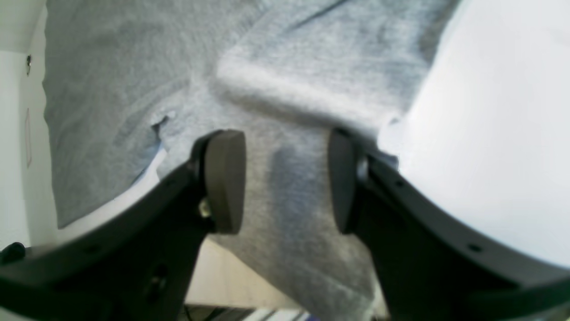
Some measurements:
Say which is more distant from the camera: point column 360, row 208 or point column 216, row 245.

My answer is point column 216, row 245.

Quick one: depth of point column 168, row 287? Answer in cm.

It's about 7.0 centimeters away.

distance from camera to point column 115, row 267? Answer in cm.

It's 5.3 centimeters away.

Could you work out the distance between point column 391, row 122 and point column 360, row 208? Answer in cm.

Just about 3.7 centimeters.

Estimate depth: point column 181, row 271. Answer in cm.

Roughly 7.5 centimeters from the viewpoint.

Point column 168, row 287 and point column 398, row 221: distance? Answer in cm.

roughly 6.9 centimeters

